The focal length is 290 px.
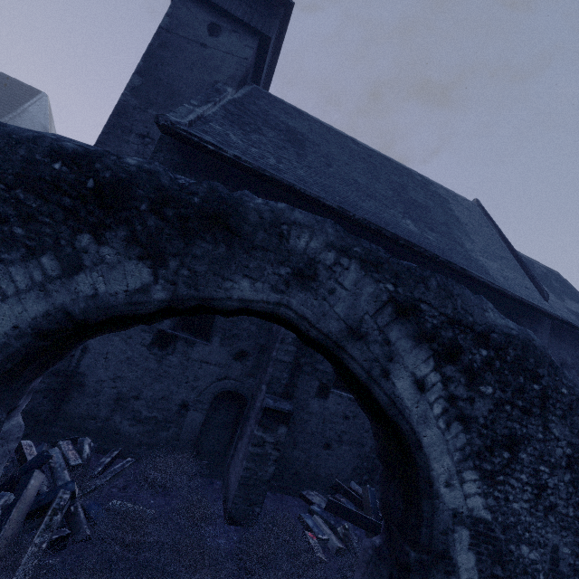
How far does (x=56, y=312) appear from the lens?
8.74 feet

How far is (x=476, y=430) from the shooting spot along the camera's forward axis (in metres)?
3.30

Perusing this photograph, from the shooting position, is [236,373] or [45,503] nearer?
[45,503]

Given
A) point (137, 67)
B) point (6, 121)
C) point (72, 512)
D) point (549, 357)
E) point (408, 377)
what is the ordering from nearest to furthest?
point (408, 377), point (549, 357), point (72, 512), point (137, 67), point (6, 121)

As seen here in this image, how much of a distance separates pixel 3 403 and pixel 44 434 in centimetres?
424

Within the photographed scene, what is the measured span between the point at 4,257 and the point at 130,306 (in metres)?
1.17

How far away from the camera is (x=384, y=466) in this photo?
3689 millimetres

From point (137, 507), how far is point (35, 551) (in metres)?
1.27

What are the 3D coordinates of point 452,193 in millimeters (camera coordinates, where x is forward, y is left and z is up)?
(14555, -8210, 4844)

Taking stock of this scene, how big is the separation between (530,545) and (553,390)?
5.78 feet

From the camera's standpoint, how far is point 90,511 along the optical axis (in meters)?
4.33

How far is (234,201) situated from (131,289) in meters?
1.36

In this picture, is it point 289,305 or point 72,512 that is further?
point 72,512

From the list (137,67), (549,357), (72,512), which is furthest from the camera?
(137,67)

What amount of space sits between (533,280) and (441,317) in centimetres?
1058

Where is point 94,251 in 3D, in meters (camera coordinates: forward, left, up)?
(2.77, 1.86, 0.36)

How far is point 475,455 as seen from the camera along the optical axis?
3.27m

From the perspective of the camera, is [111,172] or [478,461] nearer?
[111,172]

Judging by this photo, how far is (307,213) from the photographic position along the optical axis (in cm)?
321

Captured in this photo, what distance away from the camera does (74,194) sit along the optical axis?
278 centimetres

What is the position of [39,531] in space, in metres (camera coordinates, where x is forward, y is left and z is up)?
(3.38, 2.92, -2.82)

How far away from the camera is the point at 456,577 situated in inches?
121

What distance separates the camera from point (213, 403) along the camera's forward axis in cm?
678
